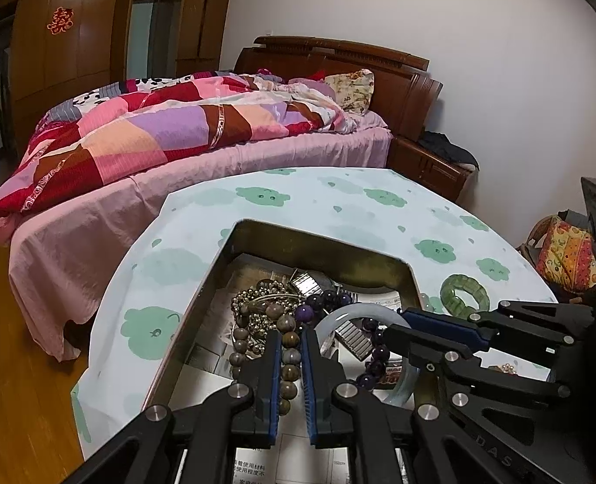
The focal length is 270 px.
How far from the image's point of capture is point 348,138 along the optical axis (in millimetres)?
1286

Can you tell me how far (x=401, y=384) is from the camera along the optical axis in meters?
0.14

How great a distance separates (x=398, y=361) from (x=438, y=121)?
1.93 meters

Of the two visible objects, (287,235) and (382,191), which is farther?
(382,191)

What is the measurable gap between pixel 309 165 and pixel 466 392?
1.08 meters

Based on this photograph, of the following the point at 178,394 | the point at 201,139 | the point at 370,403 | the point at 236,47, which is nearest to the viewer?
the point at 370,403

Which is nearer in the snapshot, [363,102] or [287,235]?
[287,235]

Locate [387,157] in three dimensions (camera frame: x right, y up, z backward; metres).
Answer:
(0.571, 0.552, -1.591)

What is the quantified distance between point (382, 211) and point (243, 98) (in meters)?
1.00

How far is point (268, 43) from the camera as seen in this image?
209.5 cm

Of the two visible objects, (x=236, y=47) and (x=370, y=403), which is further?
(x=236, y=47)

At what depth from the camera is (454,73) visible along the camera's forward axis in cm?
133.2

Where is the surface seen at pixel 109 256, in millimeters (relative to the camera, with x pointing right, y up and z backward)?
(-514, -27, -599)

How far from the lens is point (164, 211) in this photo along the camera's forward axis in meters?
0.30

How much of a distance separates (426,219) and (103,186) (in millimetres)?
733

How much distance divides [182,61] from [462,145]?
9.831 feet

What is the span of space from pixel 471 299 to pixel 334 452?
0.763ft

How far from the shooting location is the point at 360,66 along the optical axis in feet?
5.26

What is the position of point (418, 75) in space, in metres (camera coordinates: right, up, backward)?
(0.801, 1.134, -1.399)

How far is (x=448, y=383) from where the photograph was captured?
0.294 ft

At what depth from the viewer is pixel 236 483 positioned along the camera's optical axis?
3.51 inches

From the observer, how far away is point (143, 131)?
0.64 meters

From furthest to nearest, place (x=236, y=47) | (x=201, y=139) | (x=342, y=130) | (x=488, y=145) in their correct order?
(x=236, y=47) > (x=488, y=145) > (x=342, y=130) > (x=201, y=139)
